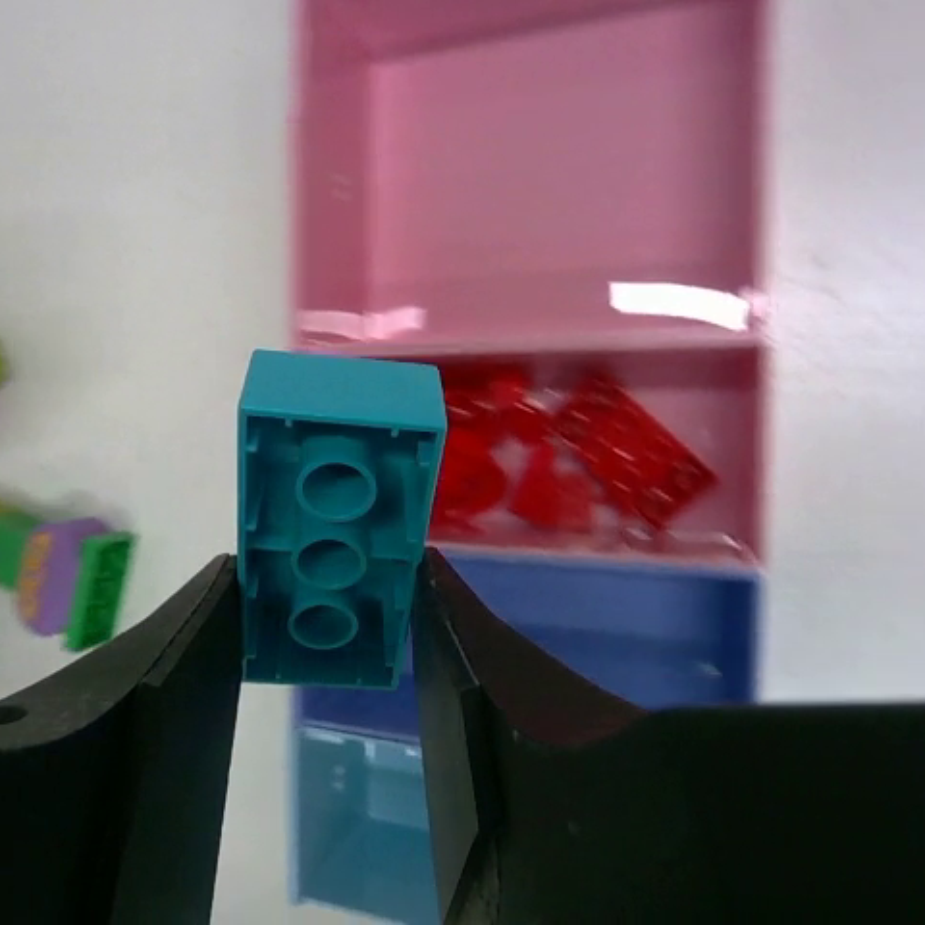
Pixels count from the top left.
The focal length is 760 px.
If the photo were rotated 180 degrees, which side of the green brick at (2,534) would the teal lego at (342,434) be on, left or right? left
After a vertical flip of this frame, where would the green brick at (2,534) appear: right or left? left
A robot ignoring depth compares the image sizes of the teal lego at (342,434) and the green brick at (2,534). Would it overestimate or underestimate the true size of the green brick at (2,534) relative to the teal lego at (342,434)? underestimate
